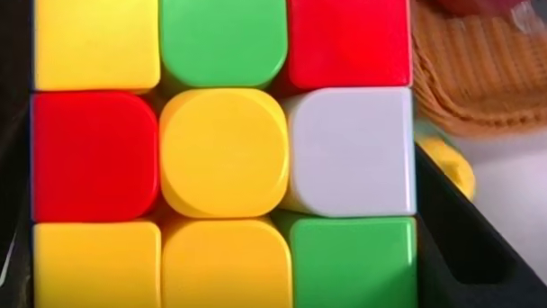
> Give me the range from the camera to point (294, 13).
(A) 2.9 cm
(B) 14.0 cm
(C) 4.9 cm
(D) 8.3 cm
D
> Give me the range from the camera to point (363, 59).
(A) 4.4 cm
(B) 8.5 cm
B
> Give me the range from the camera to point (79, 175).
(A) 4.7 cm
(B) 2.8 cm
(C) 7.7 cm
C
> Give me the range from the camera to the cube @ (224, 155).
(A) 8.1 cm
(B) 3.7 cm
A
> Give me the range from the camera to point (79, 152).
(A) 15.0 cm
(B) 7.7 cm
B
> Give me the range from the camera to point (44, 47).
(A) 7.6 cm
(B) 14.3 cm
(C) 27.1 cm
A
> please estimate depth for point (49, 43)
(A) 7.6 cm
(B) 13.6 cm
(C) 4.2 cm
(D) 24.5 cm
A
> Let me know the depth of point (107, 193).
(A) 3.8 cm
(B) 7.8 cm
B
